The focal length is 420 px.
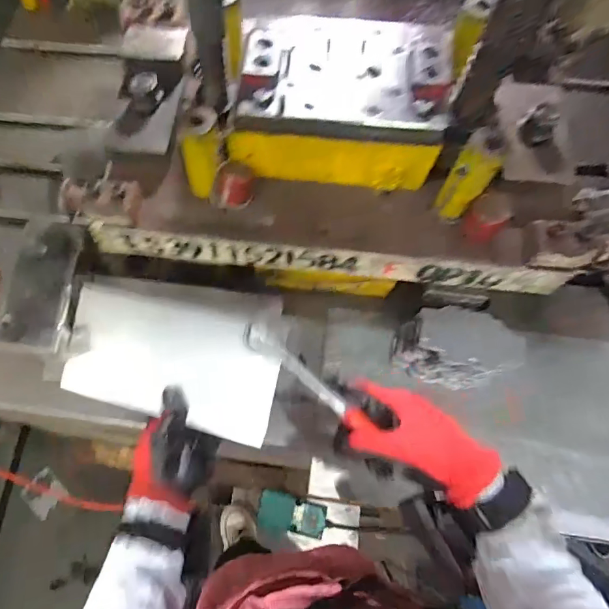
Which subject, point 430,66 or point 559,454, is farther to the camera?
point 559,454

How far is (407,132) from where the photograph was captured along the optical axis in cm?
50.2

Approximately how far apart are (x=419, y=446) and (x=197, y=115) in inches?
15.80

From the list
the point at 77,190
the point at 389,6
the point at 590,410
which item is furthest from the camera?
the point at 389,6

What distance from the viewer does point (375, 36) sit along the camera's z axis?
55.3 centimetres

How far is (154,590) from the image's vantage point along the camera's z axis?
32.8 cm

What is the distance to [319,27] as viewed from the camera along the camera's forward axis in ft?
1.83

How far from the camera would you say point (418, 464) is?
14.06 inches

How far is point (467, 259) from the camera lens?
0.54 m

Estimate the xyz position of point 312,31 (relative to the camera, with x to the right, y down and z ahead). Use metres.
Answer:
(0.002, -0.317, 0.552)

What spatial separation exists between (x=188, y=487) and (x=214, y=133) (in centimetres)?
37.8

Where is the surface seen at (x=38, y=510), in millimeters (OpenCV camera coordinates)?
(-959, 741, 1327)

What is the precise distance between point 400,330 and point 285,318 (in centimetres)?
16.7

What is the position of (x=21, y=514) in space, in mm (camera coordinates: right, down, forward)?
(-1001, 739, 1293)

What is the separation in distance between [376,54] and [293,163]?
0.15 metres

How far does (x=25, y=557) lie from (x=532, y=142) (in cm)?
177.4

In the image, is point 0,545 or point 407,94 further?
point 0,545

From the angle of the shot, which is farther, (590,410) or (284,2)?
(284,2)

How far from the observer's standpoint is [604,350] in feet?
2.16

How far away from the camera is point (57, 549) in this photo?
1329 mm

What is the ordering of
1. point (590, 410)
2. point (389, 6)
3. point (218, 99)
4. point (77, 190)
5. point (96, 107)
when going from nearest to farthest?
point (77, 190) < point (218, 99) < point (590, 410) < point (96, 107) < point (389, 6)

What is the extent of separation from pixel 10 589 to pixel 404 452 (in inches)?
63.31

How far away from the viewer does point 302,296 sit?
2.035ft
